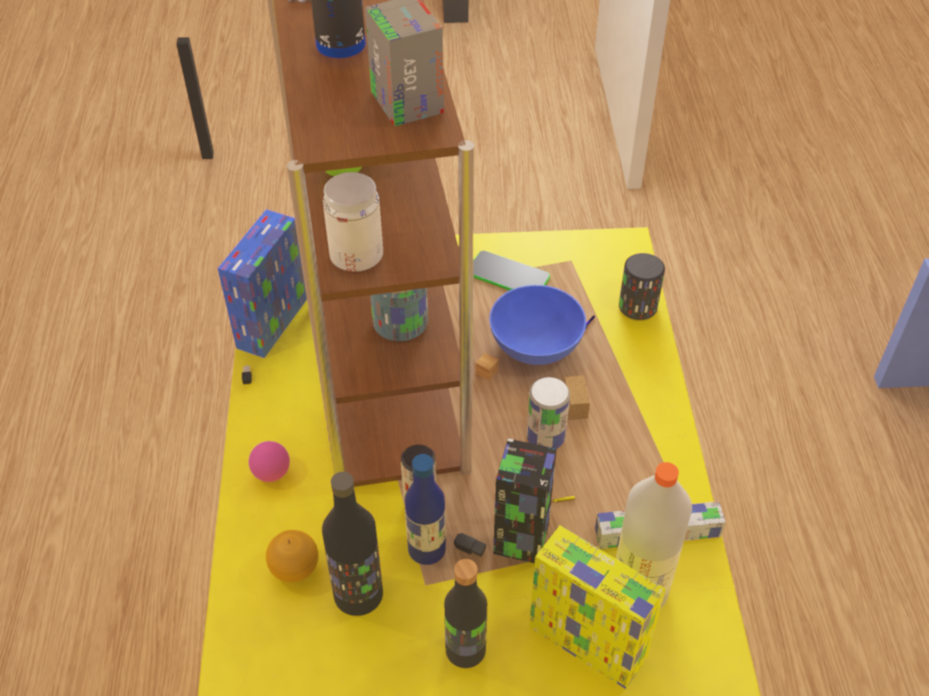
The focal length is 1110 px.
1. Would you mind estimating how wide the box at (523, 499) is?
approximately 0.08 metres
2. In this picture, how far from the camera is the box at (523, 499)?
approximately 1.61 metres
